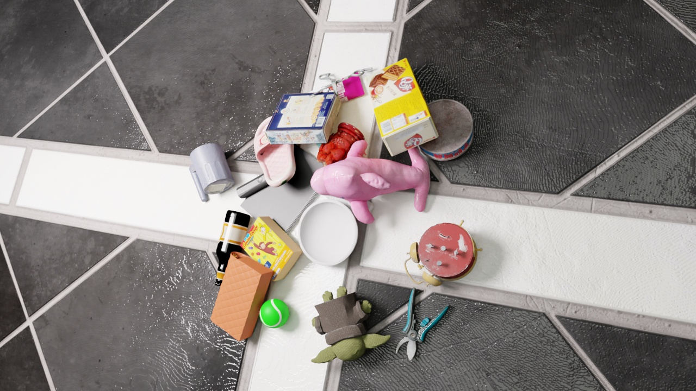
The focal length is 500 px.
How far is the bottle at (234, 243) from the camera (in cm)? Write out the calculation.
Opposite edges: (239, 212), (219, 286)
True size ≈ 18.5 cm
Apparent size = √((239 − 219)² + (286 − 212)²) = 77 px
Distance from the camera = focal length × true size / apparent size = 500 × 18.5 / 77 = 120.1 cm
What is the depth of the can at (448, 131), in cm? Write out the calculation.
Opposite edges: (446, 99), (446, 161)
True size ≈ 13.7 cm
Apparent size = 161 − 99 = 62 px
Distance from the camera = focal length × true size / apparent size = 500 × 13.7 / 62 = 110.5 cm
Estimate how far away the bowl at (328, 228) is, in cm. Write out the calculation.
Opposite edges: (328, 199), (328, 266)
True size ≈ 15.3 cm
Apparent size = 266 − 199 = 67 px
Distance from the camera = focal length × true size / apparent size = 500 × 15.3 / 67 = 114.2 cm
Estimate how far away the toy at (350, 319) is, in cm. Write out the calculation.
Opposite edges: (368, 300), (312, 362)
True size ≈ 17.7 cm
Apparent size = √((368 − 312)² + (362 − 300)²) = 84 px
Distance from the camera = focal length × true size / apparent size = 500 × 17.7 / 84 = 105.4 cm
